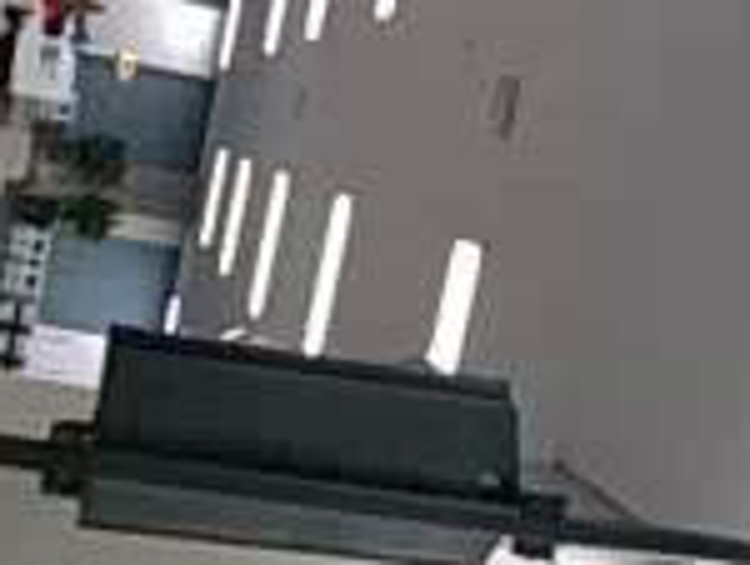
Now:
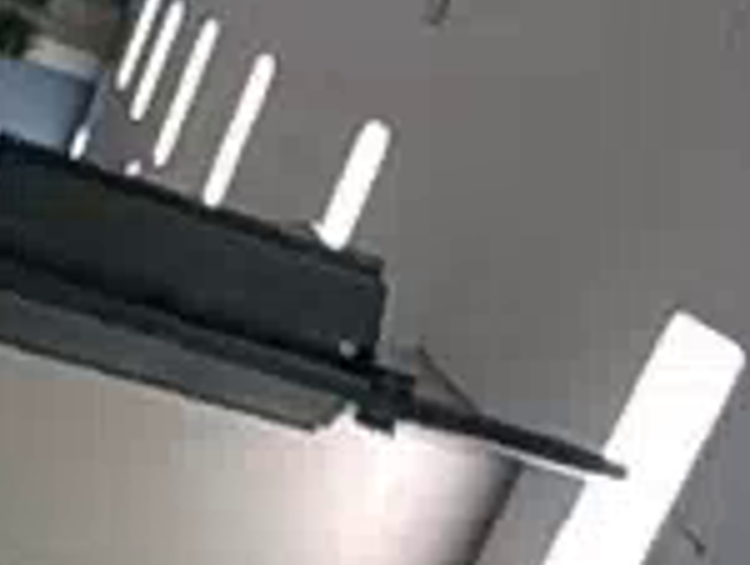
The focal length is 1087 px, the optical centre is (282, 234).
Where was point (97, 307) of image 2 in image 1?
[231, 483]
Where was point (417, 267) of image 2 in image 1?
[538, 381]
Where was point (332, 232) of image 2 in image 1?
[443, 356]
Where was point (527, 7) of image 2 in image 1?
[592, 100]
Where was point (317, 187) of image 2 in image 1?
[419, 316]
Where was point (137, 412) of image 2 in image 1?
out of view
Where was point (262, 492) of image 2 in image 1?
out of view
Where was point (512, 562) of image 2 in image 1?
out of view
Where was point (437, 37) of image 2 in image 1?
[508, 145]
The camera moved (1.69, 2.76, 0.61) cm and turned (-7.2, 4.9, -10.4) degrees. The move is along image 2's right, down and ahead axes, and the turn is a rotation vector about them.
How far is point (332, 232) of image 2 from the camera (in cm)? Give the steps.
Same point in image 1: (443, 356)
Lens distortion: small
Corrected for the turn = (443, 356) rotated by (7.2, -4.9, 10.4) degrees = (337, 237)
Shift in x = 337 - 332 = 5 px, too small to triangulate
Estimated depth: about 457.1 cm
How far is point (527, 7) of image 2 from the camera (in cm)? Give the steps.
Same point in image 1: (592, 100)
Lens distortion: small
Corrected for the turn = (592, 100) rotated by (7.2, -4.9, 10.4) degrees = (530, 14)
Shift in y = 14 - 7 = 7 px, too small to triangulate
Estimated depth: about 358.3 cm
